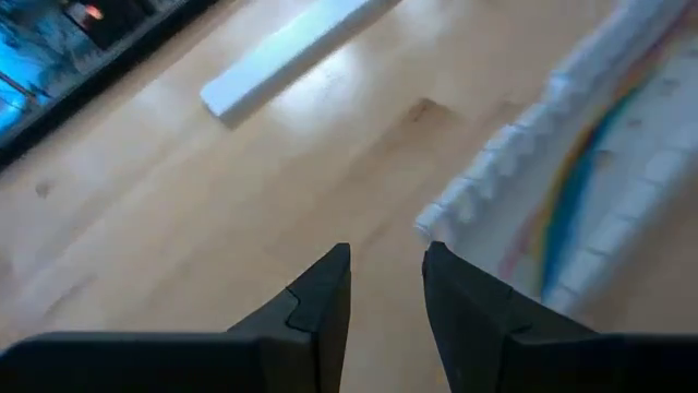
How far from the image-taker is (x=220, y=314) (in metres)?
0.190

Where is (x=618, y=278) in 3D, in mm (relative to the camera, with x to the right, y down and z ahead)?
(104, 31, 136)

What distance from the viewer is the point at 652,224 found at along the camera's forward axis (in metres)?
0.141

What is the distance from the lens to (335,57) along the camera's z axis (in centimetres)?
27.5

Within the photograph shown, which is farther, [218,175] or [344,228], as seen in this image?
[218,175]

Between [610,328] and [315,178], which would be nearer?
[610,328]

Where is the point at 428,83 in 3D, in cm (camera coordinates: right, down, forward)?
(4.9, -7.4, 22.5)

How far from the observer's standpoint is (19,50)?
8.340 feet

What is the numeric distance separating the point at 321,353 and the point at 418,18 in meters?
0.266

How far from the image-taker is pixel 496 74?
209mm

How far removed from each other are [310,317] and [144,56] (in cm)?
43.9

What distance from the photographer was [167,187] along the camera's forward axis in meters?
0.263

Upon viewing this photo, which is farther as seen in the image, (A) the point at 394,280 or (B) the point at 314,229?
(B) the point at 314,229

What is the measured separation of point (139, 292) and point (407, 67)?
227mm

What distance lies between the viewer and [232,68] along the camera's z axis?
0.319m

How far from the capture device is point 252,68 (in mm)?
308

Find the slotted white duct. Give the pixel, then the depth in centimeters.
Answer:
(513, 179), 17.0 centimeters

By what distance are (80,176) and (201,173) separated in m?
0.146
